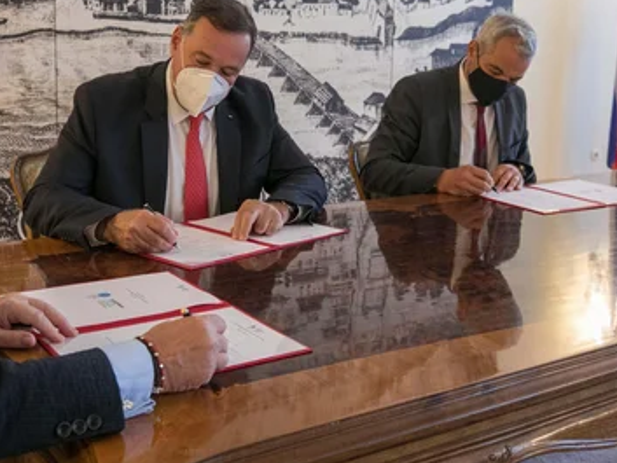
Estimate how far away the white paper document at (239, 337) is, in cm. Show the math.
Edges: (47, 348), (309, 351)
True size ≈ 38.9 cm
Size in the image = √((309 − 47)² + (351 − 348)²) = 262 px
Focal length ≈ 810 px
Depth = focal length × true size ÷ size in the image = 810 × 38.9 ÷ 262 = 120.3 cm
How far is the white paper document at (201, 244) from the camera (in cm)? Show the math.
Edges: (147, 255), (268, 249)
True size ≈ 26.4 cm
Size in the image = √((268 − 147)² + (255 − 249)²) = 121 px
Depth = focal length × true size ÷ size in the image = 810 × 26.4 ÷ 121 = 176.7 cm
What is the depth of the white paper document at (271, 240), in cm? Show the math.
Edges: (189, 221), (322, 238)
True size ≈ 32.8 cm
Size in the image = √((322 − 189)² + (238 − 221)²) = 134 px
Depth = focal length × true size ÷ size in the image = 810 × 32.8 ÷ 134 = 198.3 cm
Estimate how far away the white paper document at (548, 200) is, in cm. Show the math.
Edges: (481, 196), (600, 205)
True size ≈ 36.2 cm
Size in the image = √((600 − 481)² + (205 − 196)²) = 119 px
Depth = focal length × true size ÷ size in the image = 810 × 36.2 ÷ 119 = 246.4 cm
